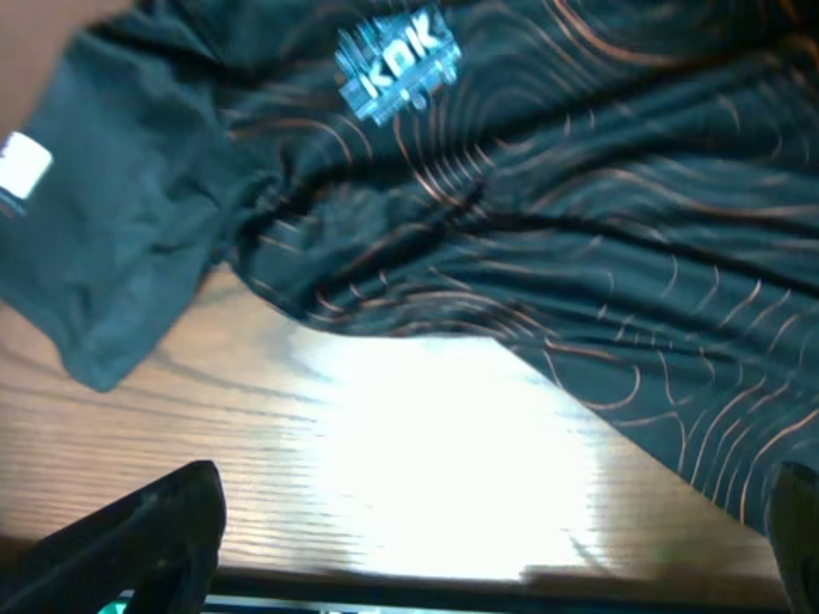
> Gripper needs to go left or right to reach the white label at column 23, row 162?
My answer: left.
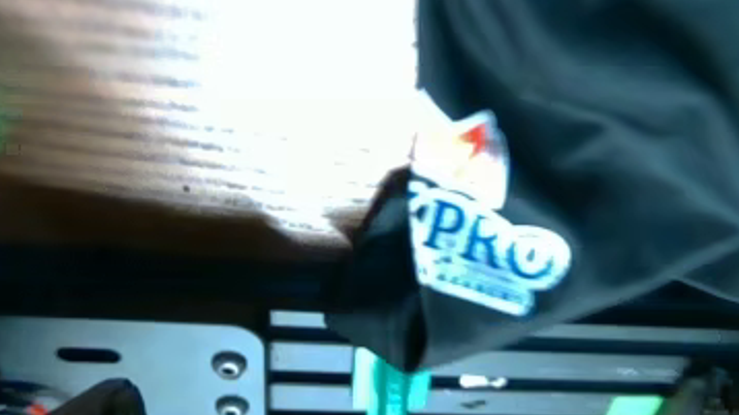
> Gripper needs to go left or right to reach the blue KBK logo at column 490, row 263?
My answer: right.
